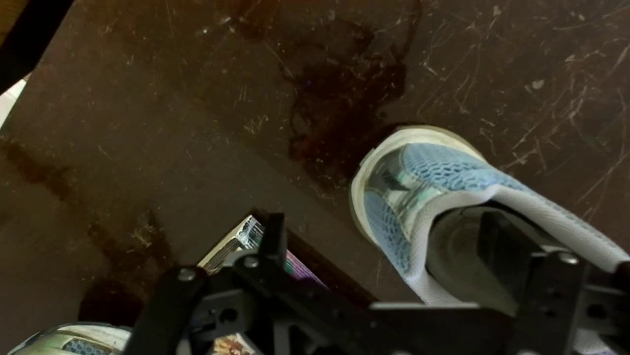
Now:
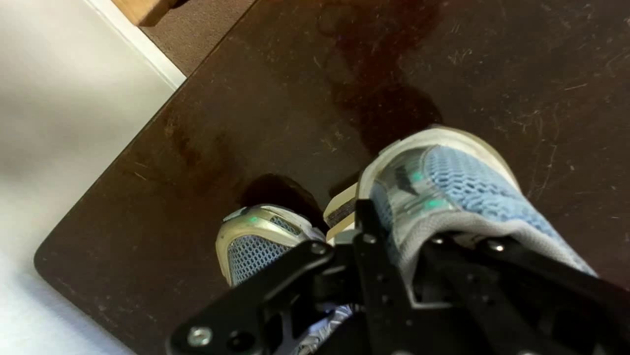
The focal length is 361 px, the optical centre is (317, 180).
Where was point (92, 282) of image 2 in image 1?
out of view
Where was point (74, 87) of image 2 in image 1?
out of view
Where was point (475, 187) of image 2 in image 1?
moved
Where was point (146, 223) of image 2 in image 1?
out of view
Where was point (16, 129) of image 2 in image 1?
out of view
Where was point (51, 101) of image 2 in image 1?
out of view
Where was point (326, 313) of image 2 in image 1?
on the gripper
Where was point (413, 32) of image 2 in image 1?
[198, 106]
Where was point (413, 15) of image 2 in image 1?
[192, 88]
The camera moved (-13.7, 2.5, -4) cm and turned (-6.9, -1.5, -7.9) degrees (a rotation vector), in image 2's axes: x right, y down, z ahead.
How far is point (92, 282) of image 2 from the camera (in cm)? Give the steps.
Same point in image 1: out of view, so can't triangulate
Estimated depth ~ 41.0 cm
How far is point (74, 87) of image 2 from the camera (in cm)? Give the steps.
Same point in image 1: out of view, so can't triangulate
Estimated depth ~ 72.5 cm
